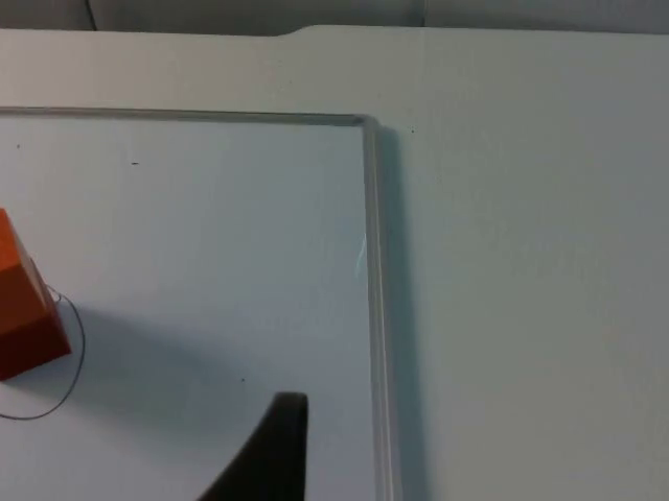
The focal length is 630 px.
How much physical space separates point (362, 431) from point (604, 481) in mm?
146

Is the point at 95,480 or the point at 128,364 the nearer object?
the point at 95,480

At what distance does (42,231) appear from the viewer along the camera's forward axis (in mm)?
500

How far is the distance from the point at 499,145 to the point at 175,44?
36.7cm

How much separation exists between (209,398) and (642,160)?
0.434 meters

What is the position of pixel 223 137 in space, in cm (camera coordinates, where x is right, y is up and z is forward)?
(-10.1, 12.1, 58.3)

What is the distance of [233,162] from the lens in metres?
0.560

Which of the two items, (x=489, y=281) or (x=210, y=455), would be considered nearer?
(x=210, y=455)

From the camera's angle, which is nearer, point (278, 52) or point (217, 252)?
point (217, 252)

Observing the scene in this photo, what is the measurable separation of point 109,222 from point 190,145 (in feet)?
0.367

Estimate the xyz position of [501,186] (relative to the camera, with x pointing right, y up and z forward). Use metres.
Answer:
(0.145, 0.072, 0.552)

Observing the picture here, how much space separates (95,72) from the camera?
2.161 feet

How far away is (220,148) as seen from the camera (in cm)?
57.2

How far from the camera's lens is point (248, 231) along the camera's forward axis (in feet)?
1.657

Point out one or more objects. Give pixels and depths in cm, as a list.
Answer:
- red cube (23, 334): 39.0 cm

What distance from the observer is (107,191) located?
0.532 meters

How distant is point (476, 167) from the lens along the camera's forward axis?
0.569m

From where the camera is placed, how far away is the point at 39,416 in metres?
0.399
